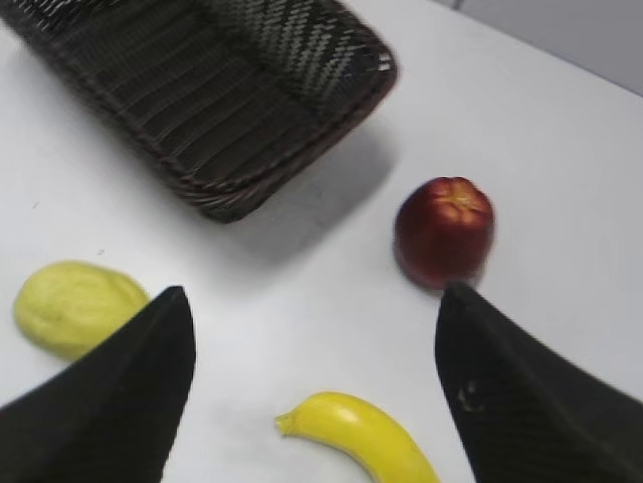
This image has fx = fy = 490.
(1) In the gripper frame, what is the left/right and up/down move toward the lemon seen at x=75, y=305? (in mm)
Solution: 137 to the left, 88 down
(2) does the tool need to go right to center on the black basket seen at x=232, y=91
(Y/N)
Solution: N
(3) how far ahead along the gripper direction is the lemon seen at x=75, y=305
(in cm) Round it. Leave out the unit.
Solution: 14
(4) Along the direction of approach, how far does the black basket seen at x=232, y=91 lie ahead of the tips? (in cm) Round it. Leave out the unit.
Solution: 31
